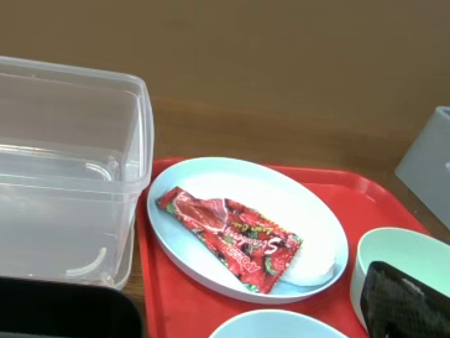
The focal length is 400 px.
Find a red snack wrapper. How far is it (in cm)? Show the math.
Location: (246, 239)
Endpoints: (163, 195), (284, 269)
Size in pixels = √((284 − 163)² + (269 − 195)²) = 142 px
Physical size ≈ 13.0 cm
Depth = focal length × physical size ÷ size in pixels = 400 × 13.0 ÷ 142 = 36.6 cm
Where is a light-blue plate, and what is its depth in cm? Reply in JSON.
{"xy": [215, 177], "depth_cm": 43.4}
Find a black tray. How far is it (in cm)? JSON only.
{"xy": [51, 321], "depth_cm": 25.3}
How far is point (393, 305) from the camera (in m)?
0.08
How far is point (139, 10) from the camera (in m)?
0.55
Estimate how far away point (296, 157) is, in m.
0.52
